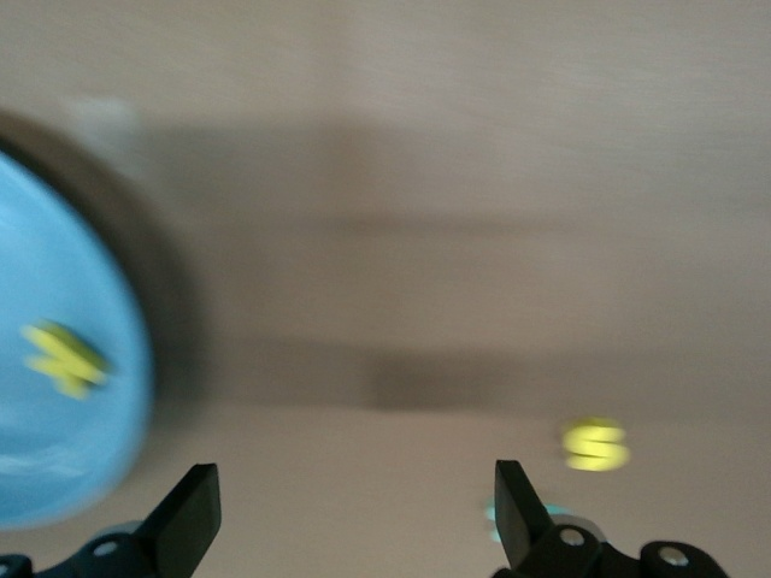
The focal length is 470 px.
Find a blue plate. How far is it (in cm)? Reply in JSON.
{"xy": [59, 265], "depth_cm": 19.8}
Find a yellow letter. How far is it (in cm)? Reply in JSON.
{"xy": [66, 359], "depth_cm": 21.0}
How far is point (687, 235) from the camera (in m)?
0.186
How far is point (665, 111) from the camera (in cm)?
17.2
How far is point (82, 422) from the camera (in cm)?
22.7
